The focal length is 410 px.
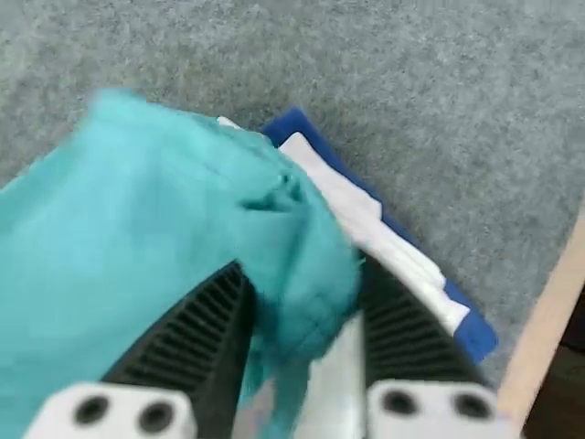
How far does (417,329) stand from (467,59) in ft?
0.63

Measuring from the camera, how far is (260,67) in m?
0.24

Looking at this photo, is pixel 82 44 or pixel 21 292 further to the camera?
pixel 82 44

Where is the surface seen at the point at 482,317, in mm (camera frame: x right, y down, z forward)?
(94, 50, 201)

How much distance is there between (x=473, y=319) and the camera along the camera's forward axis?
200mm

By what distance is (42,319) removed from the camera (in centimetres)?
15.3

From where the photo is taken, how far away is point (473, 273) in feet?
0.73

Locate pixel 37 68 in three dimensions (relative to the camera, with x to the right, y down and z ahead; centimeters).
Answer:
(-14.6, -8.4, 24.2)

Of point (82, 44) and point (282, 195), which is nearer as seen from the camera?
point (282, 195)

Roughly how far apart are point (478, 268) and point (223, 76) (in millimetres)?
177

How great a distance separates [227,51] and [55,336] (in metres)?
0.17

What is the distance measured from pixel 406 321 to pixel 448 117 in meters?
0.17

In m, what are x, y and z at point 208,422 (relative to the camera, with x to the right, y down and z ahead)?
(-0.016, 0.042, 0.084)

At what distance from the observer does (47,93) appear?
0.24m

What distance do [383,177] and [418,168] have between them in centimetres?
2.0

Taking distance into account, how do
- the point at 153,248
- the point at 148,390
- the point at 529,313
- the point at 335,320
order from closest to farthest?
the point at 148,390, the point at 335,320, the point at 153,248, the point at 529,313

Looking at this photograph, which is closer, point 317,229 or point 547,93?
point 317,229

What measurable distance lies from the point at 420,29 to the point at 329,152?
95 millimetres

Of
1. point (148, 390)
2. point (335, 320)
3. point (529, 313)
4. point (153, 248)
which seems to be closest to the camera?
point (148, 390)

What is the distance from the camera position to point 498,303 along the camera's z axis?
8.71 inches

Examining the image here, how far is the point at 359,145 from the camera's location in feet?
0.77

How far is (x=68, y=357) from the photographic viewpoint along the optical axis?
6.01 inches

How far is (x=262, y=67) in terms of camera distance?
0.24 metres
